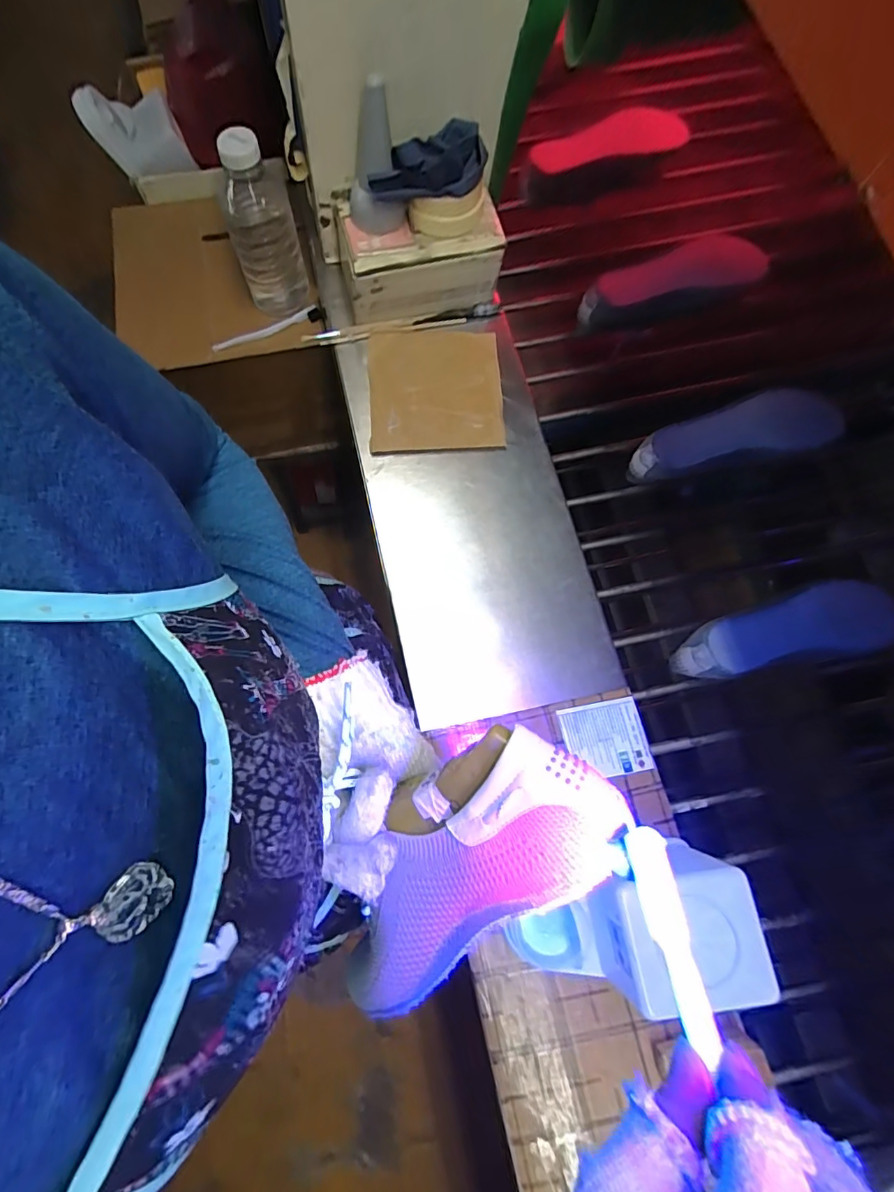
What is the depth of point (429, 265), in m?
0.614
